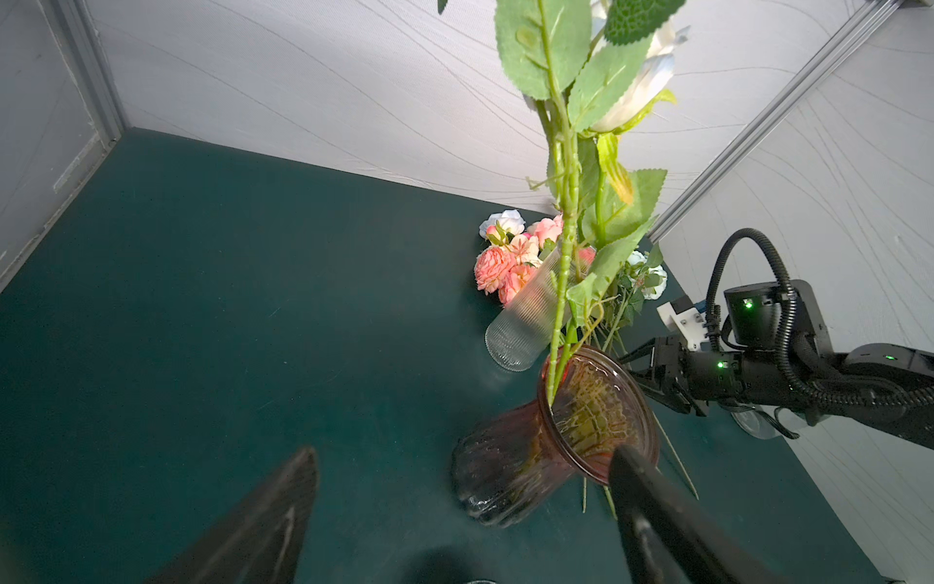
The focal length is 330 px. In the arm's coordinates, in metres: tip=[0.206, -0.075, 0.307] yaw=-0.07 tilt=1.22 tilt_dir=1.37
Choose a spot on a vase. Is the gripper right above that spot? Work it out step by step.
Vase: at (523, 453)
Going straight down, the gripper lands at: (353, 555)
Error right in the picture ≈ 0.111 m
Error up in the picture ≈ 0.056 m
Picture right, in the arm's axes = (cos(yaw), sin(yaw)) = (cos(-0.07), sin(-0.07)) = (0.998, -0.070)
Picture up, in the arm's axes = (-sin(yaw), cos(yaw)) = (0.070, 0.998)
Move = error right × picture right + error up × picture up = 0.111 × (0.998, -0.070) + 0.056 × (0.070, 0.998) = (0.115, 0.048) m
New position = tip + move = (0.206, -0.075) + (0.115, 0.048) = (0.321, -0.027) m
Length of the move = √(0.115² + 0.048²) = 0.125 m
Lined up (within 0.02 m)? 0.125 ≥ 0.02, so no
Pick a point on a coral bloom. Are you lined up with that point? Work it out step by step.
Coral bloom: at (494, 262)
Going straight down, the gripper lands at: (353, 555)
Error right in the picture ≈ 0.136 m
Error up in the picture ≈ 0.338 m
Picture right, in the arm's axes = (cos(yaw), sin(yaw)) = (cos(-0.07), sin(-0.07)) = (0.998, -0.070)
Picture up, in the arm's axes = (-sin(yaw), cos(yaw)) = (0.070, 0.998)
Move = error right × picture right + error up × picture up = 0.136 × (0.998, -0.070) + 0.338 × (0.070, 0.998) = (0.159, 0.328) m
New position = tip + move = (0.206, -0.075) + (0.159, 0.328) = (0.365, 0.253) m
Length of the move = √(0.159² + 0.328²) = 0.365 m
Lined up (within 0.02 m)? 0.365 ≥ 0.02, so no
